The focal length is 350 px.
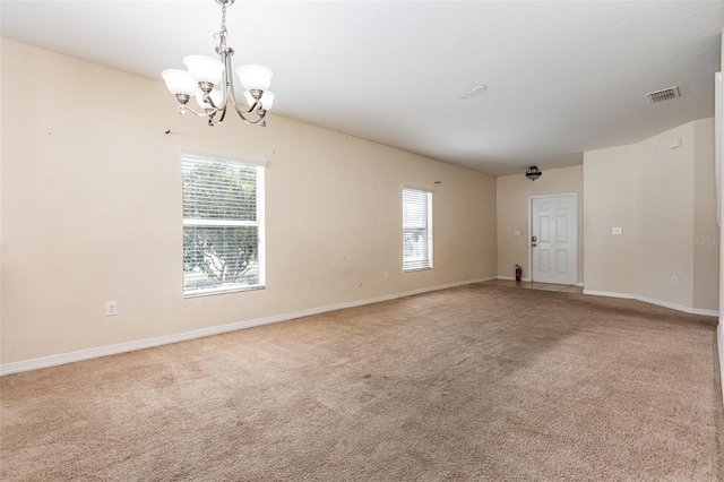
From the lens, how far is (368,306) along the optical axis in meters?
5.43

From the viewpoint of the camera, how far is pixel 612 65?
125 inches

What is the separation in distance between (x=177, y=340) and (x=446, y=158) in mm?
5650

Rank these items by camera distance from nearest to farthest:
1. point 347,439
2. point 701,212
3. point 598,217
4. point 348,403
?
1. point 347,439
2. point 348,403
3. point 701,212
4. point 598,217

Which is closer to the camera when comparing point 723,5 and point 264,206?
point 723,5

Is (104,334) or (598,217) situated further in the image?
(598,217)

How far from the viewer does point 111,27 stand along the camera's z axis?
2.63 meters

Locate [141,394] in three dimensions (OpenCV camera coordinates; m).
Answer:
(-1.53, 1.06, 2.41)

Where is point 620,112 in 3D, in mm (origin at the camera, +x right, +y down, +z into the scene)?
(3276, -1627, 4395)

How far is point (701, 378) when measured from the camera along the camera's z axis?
2.58 m

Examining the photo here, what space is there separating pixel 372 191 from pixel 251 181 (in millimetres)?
2128

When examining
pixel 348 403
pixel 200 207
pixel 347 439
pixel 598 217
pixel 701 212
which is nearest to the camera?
pixel 347 439

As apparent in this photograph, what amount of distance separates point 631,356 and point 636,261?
3.72 m

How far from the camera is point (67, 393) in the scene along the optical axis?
2.43 meters

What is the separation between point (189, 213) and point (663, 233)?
22.1 feet

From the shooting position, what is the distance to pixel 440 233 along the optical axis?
23.4ft

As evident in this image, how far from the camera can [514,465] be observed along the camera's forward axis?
1.60m

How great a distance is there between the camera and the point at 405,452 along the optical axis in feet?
5.65

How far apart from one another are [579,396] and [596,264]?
16.7 ft

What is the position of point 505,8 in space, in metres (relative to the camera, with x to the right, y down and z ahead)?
(0.98, -1.59, 2.37)

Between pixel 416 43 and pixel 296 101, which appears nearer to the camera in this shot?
pixel 416 43

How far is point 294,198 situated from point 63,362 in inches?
113

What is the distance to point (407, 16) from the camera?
97.4 inches
